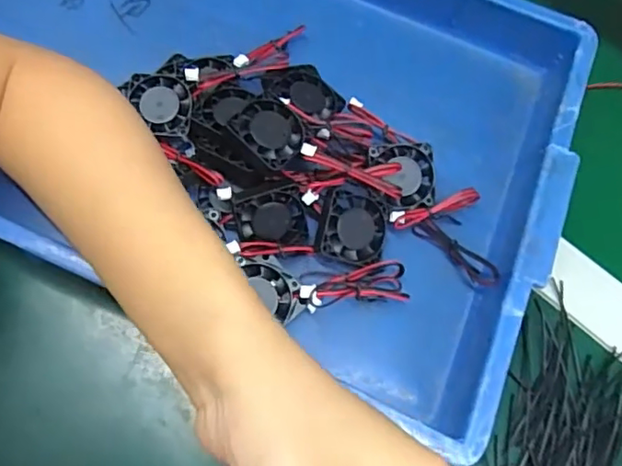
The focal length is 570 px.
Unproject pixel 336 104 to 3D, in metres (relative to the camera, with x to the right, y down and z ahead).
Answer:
(0.016, -0.084, 0.362)

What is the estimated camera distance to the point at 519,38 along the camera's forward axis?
1.290 ft

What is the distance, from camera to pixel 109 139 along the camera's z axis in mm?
259

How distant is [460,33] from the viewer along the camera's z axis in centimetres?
40.6

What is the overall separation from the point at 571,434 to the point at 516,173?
0.16 m

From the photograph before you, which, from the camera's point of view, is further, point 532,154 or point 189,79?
point 532,154

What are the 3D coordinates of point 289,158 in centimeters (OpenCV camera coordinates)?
(-1.3, -4.3, 31.7)

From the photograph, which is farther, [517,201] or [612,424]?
[517,201]

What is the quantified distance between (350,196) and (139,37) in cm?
19.9

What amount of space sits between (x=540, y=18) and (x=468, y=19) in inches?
1.83

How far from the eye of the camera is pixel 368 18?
410mm

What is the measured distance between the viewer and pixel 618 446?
32.5cm

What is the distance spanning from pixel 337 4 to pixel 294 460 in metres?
0.34

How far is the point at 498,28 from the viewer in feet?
1.29

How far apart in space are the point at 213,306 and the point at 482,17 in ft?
0.98

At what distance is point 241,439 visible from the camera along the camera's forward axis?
0.18 m

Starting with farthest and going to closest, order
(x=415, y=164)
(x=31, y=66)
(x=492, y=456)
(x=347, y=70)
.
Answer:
(x=347, y=70), (x=415, y=164), (x=492, y=456), (x=31, y=66)

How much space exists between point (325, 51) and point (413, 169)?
0.384 feet

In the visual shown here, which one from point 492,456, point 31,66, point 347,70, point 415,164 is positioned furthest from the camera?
point 347,70

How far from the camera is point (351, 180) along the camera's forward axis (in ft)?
1.07

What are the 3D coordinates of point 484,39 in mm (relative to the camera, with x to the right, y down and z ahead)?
(124, -140, 404)

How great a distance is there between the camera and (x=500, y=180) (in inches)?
14.73
